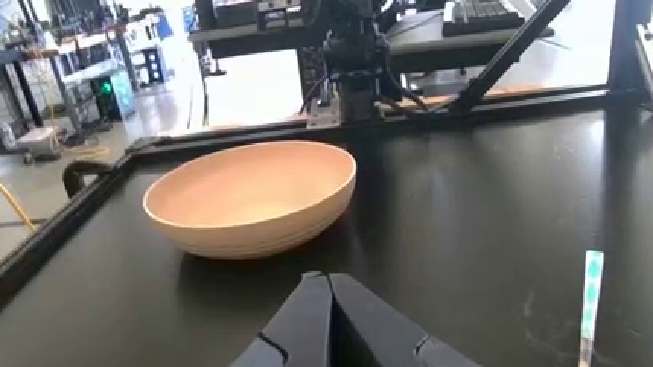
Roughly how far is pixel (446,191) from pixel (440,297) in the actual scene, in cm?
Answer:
18.8 centimetres
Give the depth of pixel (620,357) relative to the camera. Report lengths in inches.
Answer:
11.7 inches
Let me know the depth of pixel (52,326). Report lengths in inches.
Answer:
15.7 inches
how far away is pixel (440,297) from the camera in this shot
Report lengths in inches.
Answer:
14.6 inches
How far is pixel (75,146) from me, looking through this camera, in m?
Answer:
4.518 metres
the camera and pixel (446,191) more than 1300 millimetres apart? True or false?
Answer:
False
